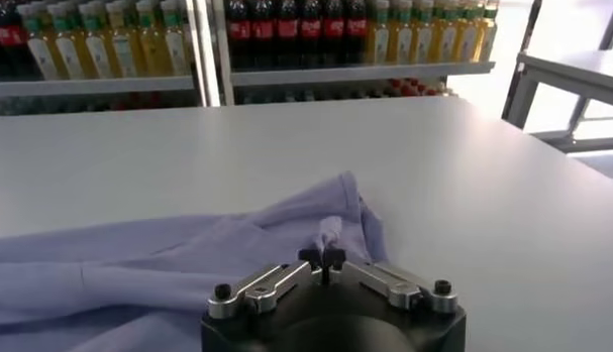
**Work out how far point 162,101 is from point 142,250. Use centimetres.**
107 cm

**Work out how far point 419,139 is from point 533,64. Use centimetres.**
74 cm

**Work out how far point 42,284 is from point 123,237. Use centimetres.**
6 cm

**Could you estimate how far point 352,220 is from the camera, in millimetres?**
272 mm

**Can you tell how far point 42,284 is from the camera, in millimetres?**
213 mm

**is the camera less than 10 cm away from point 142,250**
No

